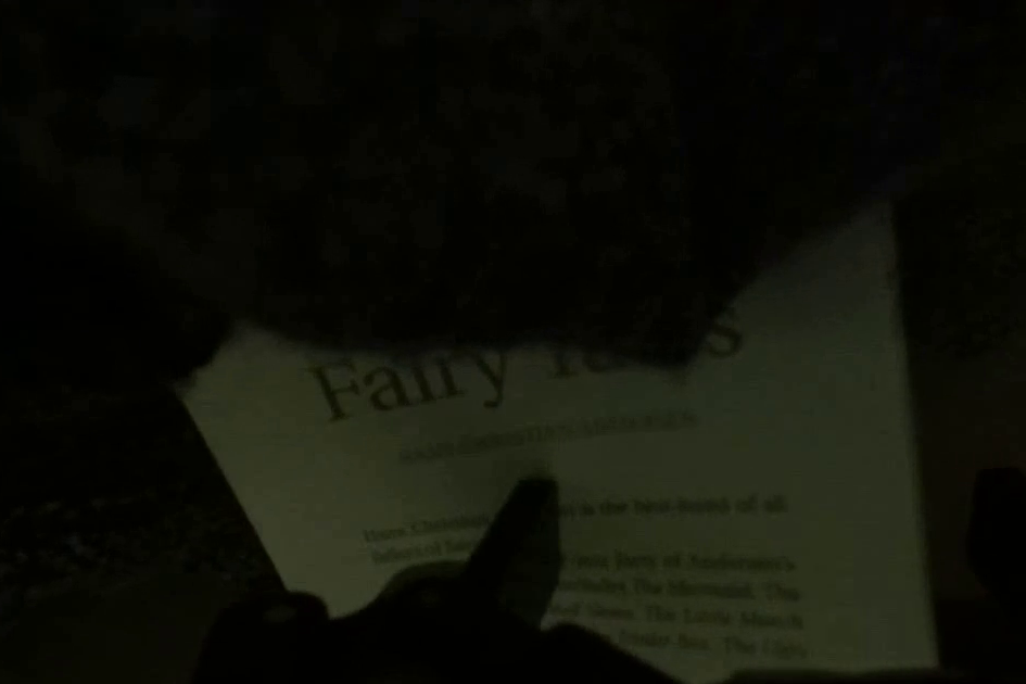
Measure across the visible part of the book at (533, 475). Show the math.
True span: about 12.6 cm
Edges: (241, 505), (912, 437)
Apparent span = sqrt((912 - 241)^2 + (505 - 437)^2) = 674 px
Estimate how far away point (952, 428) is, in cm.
18.8
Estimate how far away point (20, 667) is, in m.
0.160
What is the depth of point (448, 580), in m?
0.114
